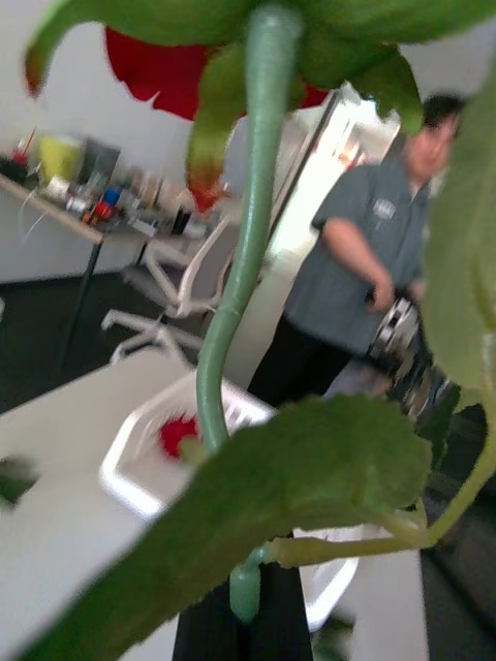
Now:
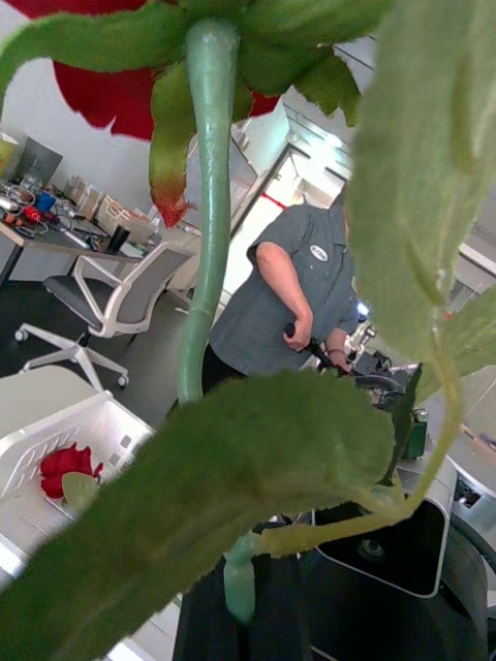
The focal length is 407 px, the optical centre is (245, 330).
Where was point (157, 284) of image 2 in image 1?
[223, 259]
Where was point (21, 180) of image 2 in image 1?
[88, 178]
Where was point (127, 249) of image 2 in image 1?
[190, 229]
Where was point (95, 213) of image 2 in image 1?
[156, 199]
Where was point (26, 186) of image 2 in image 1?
[94, 183]
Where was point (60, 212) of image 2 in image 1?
[126, 203]
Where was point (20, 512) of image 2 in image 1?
[150, 473]
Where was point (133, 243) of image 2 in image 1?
[195, 222]
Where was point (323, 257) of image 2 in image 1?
[390, 211]
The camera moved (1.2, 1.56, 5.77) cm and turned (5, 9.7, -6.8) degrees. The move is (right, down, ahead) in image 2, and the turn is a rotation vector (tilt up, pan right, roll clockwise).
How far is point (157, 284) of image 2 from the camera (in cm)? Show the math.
In image 1: (223, 259)
Lens distortion: small
Corrected for the turn = (223, 259) rotated by (-5, -9.7, 6.8) degrees = (160, 288)
Disparity in y = 288 - 284 = 4 px, too small to triangulate
Depth by eye ≈ 233.6 cm
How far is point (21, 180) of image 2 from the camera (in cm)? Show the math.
In image 1: (88, 178)
Lens distortion: small
Corrected for the turn = (88, 178) rotated by (-5, -9.7, 6.8) degrees = (28, 185)
Disparity in x = 28 - 21 = 7 px, too small to triangulate
Depth by eye ≈ 222.3 cm
